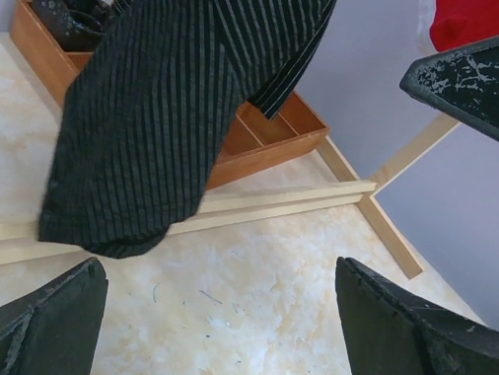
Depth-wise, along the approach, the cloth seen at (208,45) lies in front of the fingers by 118 mm.
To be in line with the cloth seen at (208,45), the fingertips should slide 6 mm to the left.
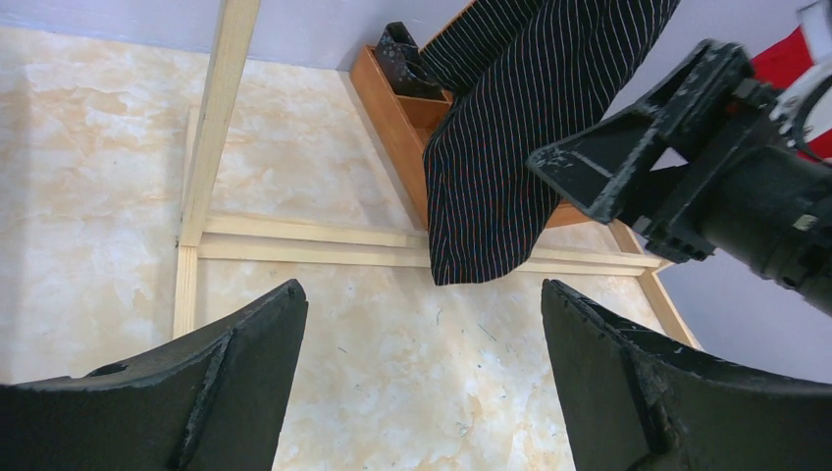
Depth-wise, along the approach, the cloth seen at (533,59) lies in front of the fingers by 180 mm.
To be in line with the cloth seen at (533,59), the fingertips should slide 70 mm to the right.
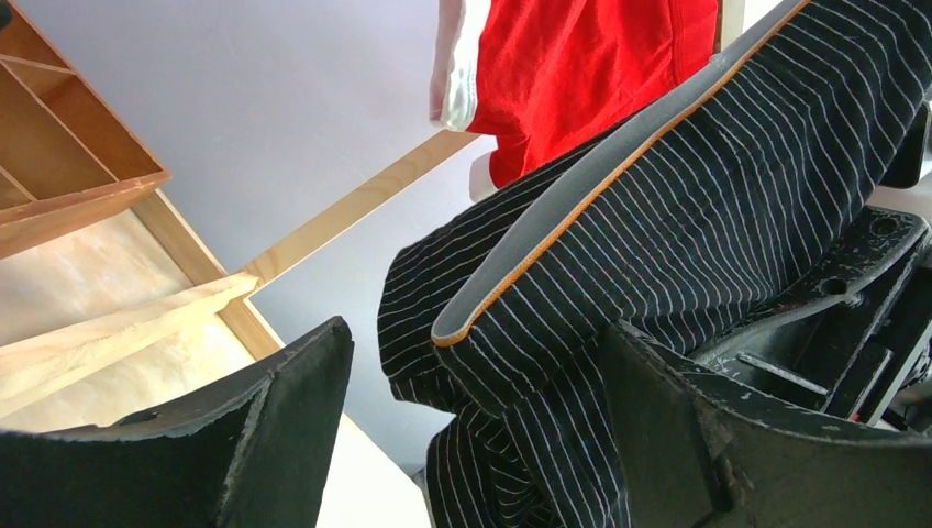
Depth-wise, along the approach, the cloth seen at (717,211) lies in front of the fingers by 29 mm.
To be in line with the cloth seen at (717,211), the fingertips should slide 78 mm to the right.
